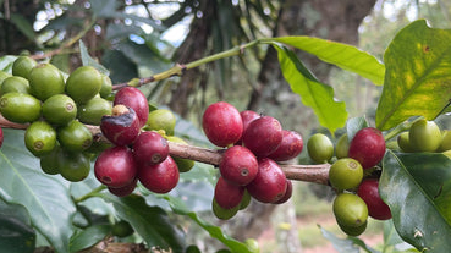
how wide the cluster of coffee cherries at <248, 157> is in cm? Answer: Approx. 3.6 cm
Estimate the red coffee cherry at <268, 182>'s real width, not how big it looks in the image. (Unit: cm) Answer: Approx. 1.3 cm
